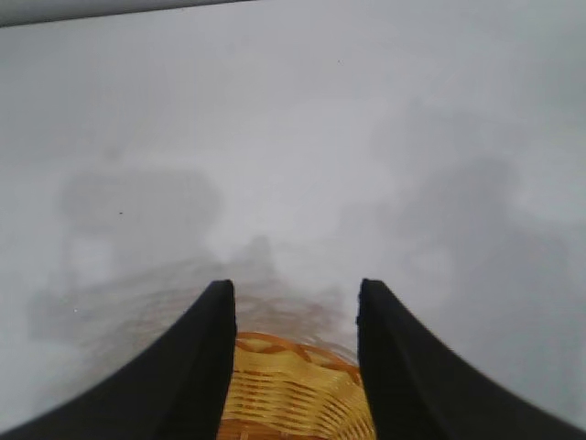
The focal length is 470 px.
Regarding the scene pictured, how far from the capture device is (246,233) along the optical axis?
0.262 metres

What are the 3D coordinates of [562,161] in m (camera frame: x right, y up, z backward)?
(0.169, 0.030, -0.306)

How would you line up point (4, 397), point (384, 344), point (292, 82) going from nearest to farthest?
point (384, 344)
point (4, 397)
point (292, 82)

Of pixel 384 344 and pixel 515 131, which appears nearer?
pixel 384 344

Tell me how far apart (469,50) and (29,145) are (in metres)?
0.268

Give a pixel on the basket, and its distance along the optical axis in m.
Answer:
[293, 389], 0.258 m

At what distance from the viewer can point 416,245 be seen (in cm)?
27.8

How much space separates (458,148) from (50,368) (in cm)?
25.9

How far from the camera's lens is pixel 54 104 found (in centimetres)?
26.1

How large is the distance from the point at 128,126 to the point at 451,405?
0.793 ft

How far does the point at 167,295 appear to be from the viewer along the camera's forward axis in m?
0.251

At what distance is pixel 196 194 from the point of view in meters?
0.267

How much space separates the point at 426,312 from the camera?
27.4 centimetres

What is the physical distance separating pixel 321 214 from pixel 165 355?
19.1cm

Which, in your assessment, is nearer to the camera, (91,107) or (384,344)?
(384,344)

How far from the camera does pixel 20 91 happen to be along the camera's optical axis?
0.851ft

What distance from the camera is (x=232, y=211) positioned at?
0.264m

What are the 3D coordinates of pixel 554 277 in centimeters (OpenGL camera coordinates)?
(15.6, -4.2, -29.0)
